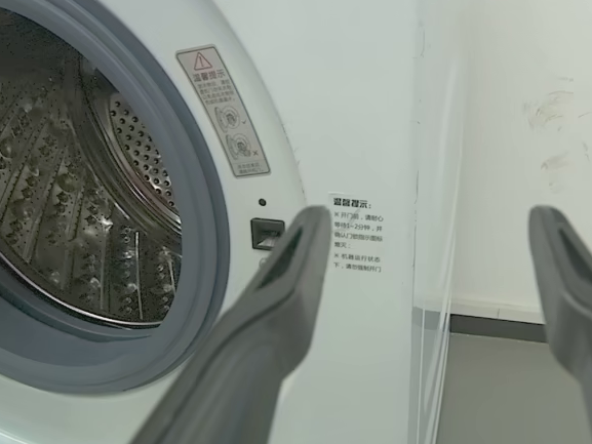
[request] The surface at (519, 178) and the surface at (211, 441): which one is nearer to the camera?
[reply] The surface at (211, 441)
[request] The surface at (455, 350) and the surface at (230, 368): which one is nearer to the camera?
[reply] The surface at (230, 368)
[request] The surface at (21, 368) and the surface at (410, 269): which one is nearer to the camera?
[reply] The surface at (410, 269)
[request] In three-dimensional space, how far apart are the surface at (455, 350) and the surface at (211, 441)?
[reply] 978 mm
